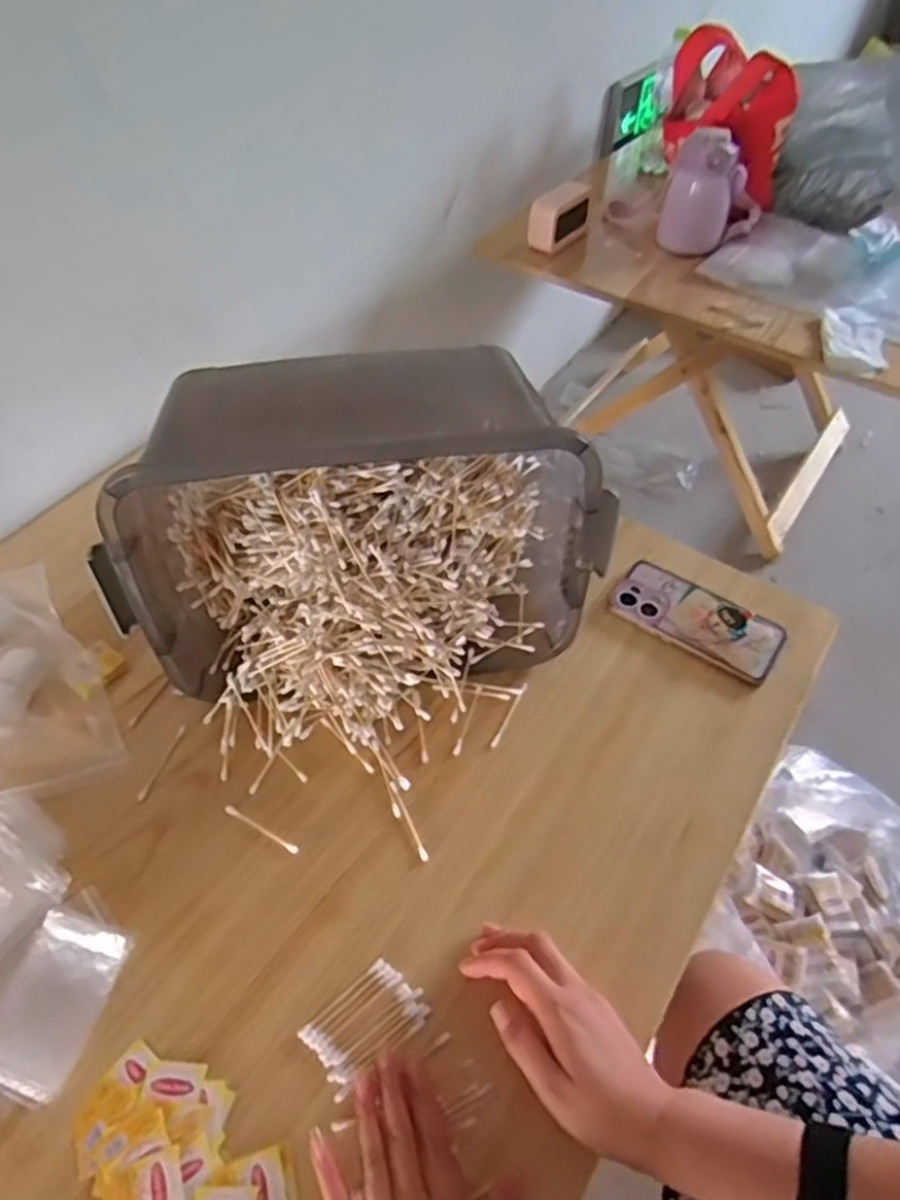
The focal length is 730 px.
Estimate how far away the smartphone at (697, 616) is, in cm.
71.4
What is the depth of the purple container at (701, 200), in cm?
121.2
